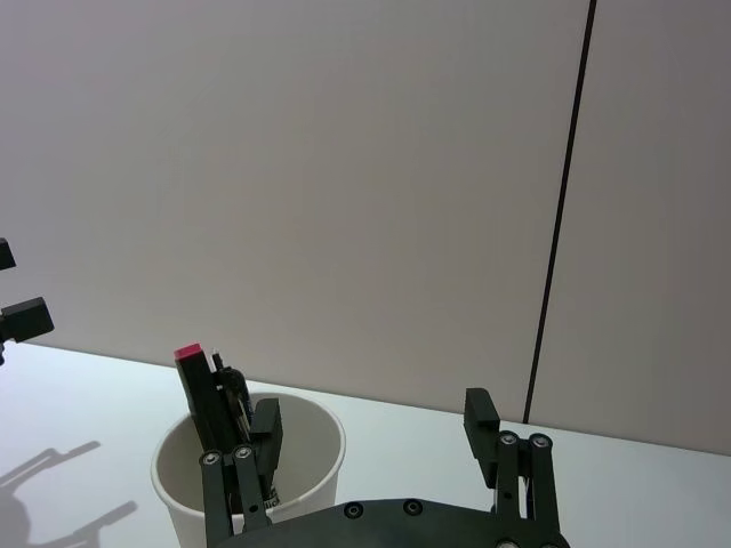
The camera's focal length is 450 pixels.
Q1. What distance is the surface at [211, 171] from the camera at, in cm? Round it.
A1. 40 centimetres or so.

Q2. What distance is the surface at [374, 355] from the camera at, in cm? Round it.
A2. 43 centimetres or so.

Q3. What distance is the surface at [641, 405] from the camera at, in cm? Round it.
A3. 38 centimetres or so.

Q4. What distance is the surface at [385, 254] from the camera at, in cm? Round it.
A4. 39 centimetres or so.

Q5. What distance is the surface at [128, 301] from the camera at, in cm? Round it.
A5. 48 centimetres or so.

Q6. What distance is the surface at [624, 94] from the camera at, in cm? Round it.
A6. 30 centimetres or so.

